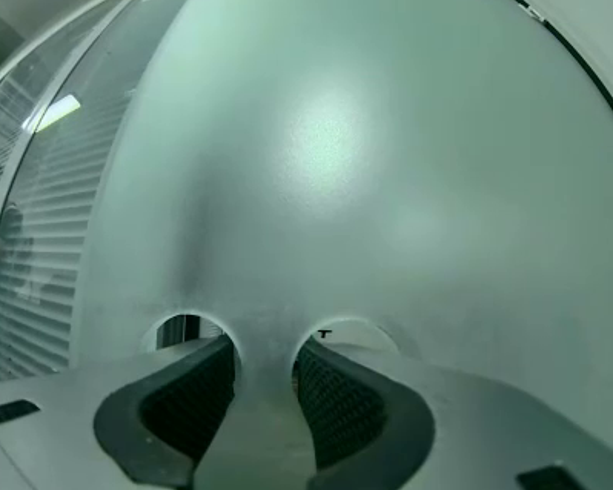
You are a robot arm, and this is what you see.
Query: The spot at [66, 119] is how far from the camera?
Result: 25.9cm
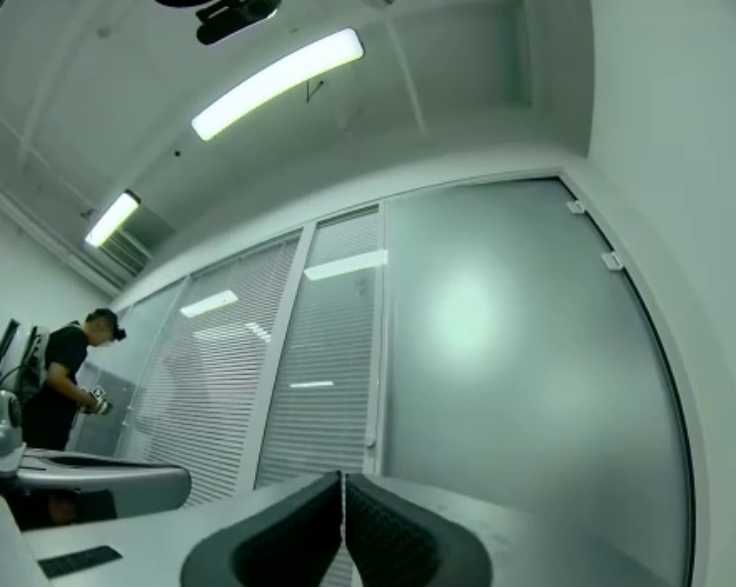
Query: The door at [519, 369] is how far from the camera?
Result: 63.9cm
